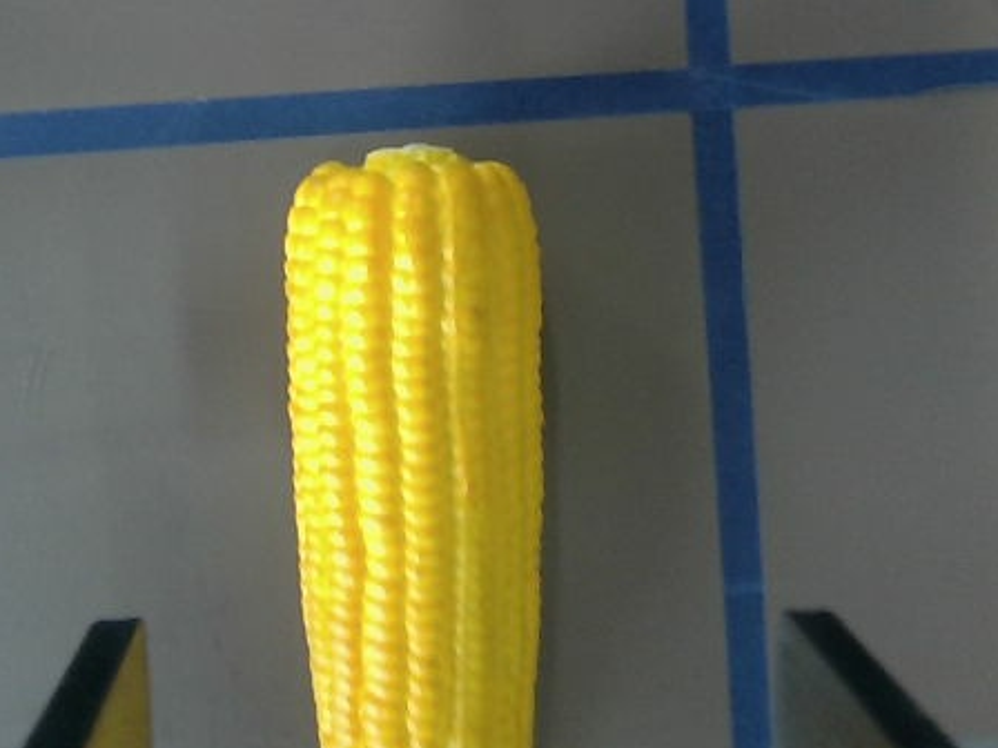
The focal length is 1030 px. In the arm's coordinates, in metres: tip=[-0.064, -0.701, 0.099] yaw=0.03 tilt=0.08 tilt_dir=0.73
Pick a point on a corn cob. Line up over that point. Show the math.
Corn cob: at (413, 488)
Where the gripper would land: (427, 559)
Gap right in the picture ~ -0.004 m
Gap up in the picture ~ 0.013 m
Picture right, in the arm's axes = (cos(yaw), sin(yaw)) = (cos(0.03), sin(0.03)) = (1.000, 0.030)
Picture up, in the arm's axes = (-sin(yaw), cos(yaw)) = (-0.030, 1.000)
Move = gap right * picture right + gap up * picture up = -0.004 * (1.000, 0.030) + 0.013 * (-0.030, 1.000) = (-0.004, 0.013) m
Goal = tip + move = (-0.064, -0.701) + (-0.004, 0.013) = (-0.068, -0.688) m
Length of the move = sqrt((-0.004)**2 + 0.013**2) = 0.014 m
Lined up to begin with (within 0.02 m)? 0.014 < 0.02, so yes
